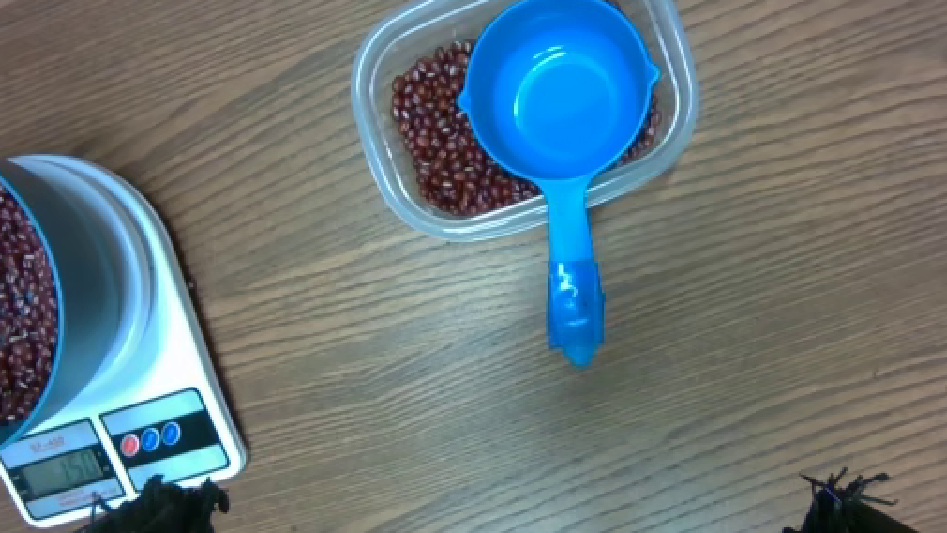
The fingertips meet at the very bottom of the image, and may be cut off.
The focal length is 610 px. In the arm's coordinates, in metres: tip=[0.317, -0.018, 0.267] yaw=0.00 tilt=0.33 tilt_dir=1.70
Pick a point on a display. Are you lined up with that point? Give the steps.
Display: pixel (68, 470)
Where the gripper would land: (533, 309)
Error right in the image ≈ -0.292 m
Error up in the image ≈ -0.104 m
Image right, in the arm's axes = (cos(yaw), sin(yaw)) = (cos(0.00), sin(0.00)) = (1.000, 0.000)
Image up, in the arm's axes = (-sin(yaw), cos(yaw)) = (0.000, 1.000)
Move = error right * image right + error up * image up = -0.292 * (1.000, 0.000) + (-0.104) * (0.000, 1.000) = (-0.292, -0.104) m
Goal = tip + move = (0.317, -0.018) + (-0.292, -0.104) = (0.025, -0.122) m
Distance to move = sqrt((-0.292)^2 + (-0.104)^2) = 0.310 m
Lined up (within 0.02 m)? 0.310 >= 0.02, so no
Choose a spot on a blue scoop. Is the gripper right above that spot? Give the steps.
Blue scoop: pixel (563, 72)
Where the gripper would land: (533, 309)
Error right in the image ≈ 0.016 m
Error up in the image ≈ 0.130 m
Image right, in the arm's axes = (cos(yaw), sin(yaw)) = (cos(0.00), sin(0.00)) = (1.000, 0.000)
Image up, in the arm's axes = (-sin(yaw), cos(yaw)) = (0.000, 1.000)
Move = error right * image right + error up * image up = 0.016 * (1.000, 0.000) + 0.130 * (0.000, 1.000) = (0.016, 0.130) m
Goal = tip + move = (0.317, -0.018) + (0.016, 0.130) = (0.333, 0.112) m
Distance to move = sqrt(0.016^2 + 0.130^2) = 0.131 m
Lined up (within 0.02 m)? 0.131 >= 0.02, so no
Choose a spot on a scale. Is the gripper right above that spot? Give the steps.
Scale: pixel (147, 426)
Where the gripper would land: (533, 309)
Error right in the image ≈ -0.237 m
Error up in the image ≈ -0.074 m
Image right, in the arm's axes = (cos(yaw), sin(yaw)) = (cos(0.00), sin(0.00)) = (1.000, 0.000)
Image up, in the arm's axes = (-sin(yaw), cos(yaw)) = (0.000, 1.000)
Move = error right * image right + error up * image up = -0.237 * (1.000, 0.000) + (-0.074) * (0.000, 1.000) = (-0.237, -0.074) m
Goal = tip + move = (0.317, -0.018) + (-0.237, -0.074) = (0.080, -0.092) m
Distance to move = sqrt((-0.237)^2 + (-0.074)^2) = 0.248 m
Lined up (within 0.02 m)? 0.248 >= 0.02, so no
